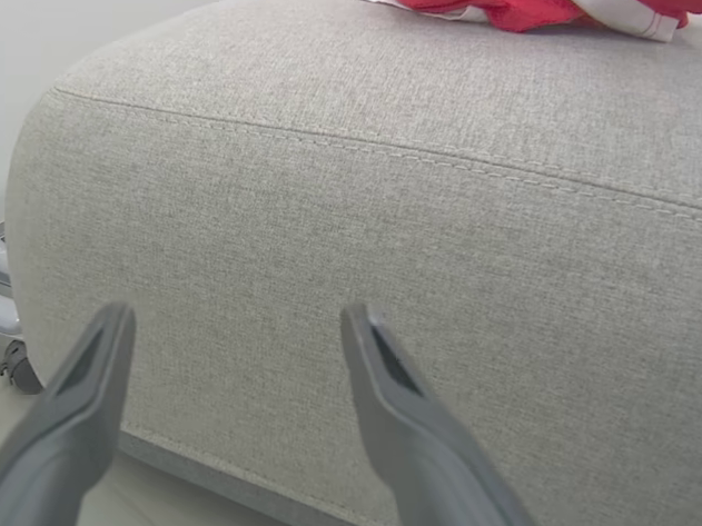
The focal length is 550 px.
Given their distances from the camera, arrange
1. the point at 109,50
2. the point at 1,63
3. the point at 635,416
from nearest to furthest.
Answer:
the point at 635,416 → the point at 109,50 → the point at 1,63

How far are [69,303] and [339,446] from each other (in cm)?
17.7

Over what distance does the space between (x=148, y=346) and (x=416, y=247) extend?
0.530 feet

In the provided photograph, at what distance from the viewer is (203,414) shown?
0.307 metres

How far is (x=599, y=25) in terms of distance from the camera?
33.0 centimetres

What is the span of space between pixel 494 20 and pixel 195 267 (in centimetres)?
21.3

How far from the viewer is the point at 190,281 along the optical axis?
0.870 feet

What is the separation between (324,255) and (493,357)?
0.273ft

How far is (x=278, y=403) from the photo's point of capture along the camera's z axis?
285 mm

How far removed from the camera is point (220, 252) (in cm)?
25.5

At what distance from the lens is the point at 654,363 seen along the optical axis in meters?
0.226

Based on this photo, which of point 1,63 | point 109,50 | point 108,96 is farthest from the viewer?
point 1,63

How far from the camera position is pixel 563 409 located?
0.241 meters

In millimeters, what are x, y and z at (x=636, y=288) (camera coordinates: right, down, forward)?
(106, 10, 222)

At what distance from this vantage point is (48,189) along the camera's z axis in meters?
0.280

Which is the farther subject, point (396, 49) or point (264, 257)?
point (396, 49)

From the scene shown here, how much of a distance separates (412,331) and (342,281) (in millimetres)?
37

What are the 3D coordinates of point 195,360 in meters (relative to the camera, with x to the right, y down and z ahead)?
(-0.085, 0.054, 0.288)

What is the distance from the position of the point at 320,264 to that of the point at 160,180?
0.295 ft

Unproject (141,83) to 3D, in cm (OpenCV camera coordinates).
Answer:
(-10.9, -9.5, 27.5)

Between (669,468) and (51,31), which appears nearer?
(669,468)

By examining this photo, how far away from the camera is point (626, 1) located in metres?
0.299
